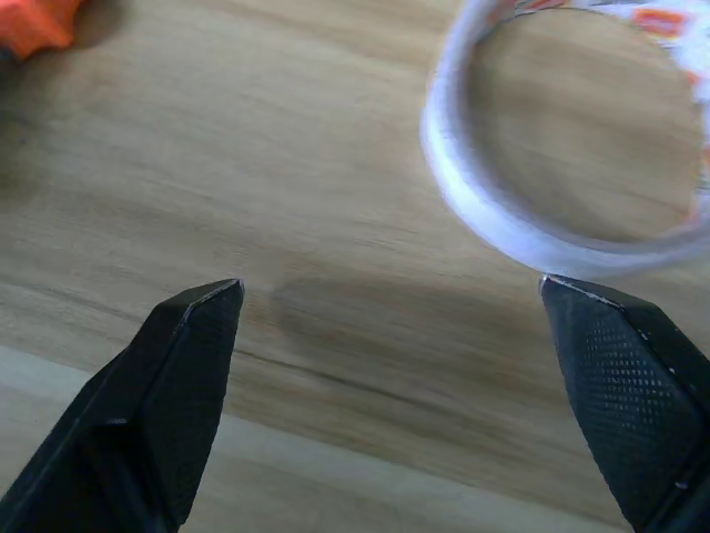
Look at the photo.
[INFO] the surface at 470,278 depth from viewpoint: 0.114 m
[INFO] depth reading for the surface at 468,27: 0.120 m
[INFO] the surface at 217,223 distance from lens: 0.116 m
